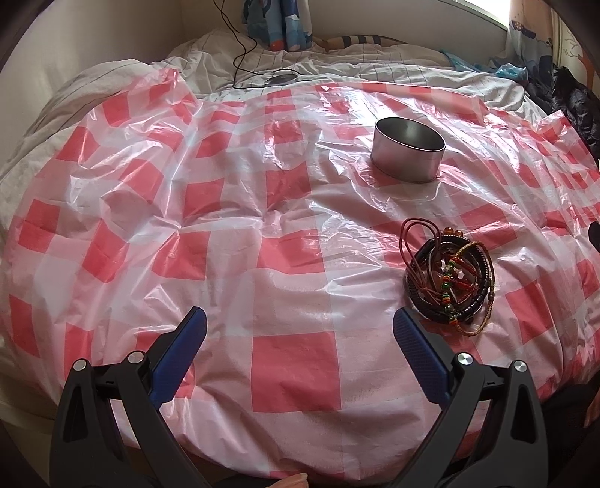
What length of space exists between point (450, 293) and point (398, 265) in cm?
5.6

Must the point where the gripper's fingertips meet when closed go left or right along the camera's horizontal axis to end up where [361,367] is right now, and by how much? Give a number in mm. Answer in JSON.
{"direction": "right", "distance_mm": 41}

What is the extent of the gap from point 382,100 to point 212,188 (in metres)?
0.395

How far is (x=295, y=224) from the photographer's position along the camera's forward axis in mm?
235

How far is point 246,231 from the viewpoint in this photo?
22.1 centimetres

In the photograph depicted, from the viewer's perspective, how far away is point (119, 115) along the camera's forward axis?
229 millimetres

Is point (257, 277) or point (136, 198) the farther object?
point (136, 198)

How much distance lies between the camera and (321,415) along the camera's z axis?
11.7 centimetres

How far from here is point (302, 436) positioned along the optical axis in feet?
0.363

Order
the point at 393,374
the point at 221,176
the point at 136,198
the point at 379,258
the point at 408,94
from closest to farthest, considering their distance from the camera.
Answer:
the point at 393,374 < the point at 379,258 < the point at 136,198 < the point at 221,176 < the point at 408,94

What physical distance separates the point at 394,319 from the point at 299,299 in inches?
2.86

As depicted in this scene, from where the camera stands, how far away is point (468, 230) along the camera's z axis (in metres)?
0.204

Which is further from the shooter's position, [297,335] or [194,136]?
[194,136]

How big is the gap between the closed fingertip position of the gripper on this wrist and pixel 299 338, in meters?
0.033

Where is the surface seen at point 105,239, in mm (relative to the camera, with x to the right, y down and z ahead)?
(-200, -5, 178)

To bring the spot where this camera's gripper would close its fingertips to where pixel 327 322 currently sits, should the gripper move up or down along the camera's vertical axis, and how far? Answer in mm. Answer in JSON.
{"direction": "down", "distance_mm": 19}

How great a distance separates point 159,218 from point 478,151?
1.641ft

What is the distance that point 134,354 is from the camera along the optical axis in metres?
0.063

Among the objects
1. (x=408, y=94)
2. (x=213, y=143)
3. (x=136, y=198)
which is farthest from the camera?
(x=408, y=94)

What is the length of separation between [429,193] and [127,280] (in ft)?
1.088

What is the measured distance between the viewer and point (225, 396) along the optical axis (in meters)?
0.129

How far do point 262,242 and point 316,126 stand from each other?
22.3 cm

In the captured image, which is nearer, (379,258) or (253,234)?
(379,258)

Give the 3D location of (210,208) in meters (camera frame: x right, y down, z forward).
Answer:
(-0.105, -0.043, 0.263)

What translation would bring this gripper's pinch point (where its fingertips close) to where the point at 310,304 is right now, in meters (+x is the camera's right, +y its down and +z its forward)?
(0.009, 0.008, 0.030)

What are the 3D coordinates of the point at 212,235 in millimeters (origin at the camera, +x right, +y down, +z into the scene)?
(-85, -9, 220)

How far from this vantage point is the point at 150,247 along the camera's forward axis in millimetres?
205
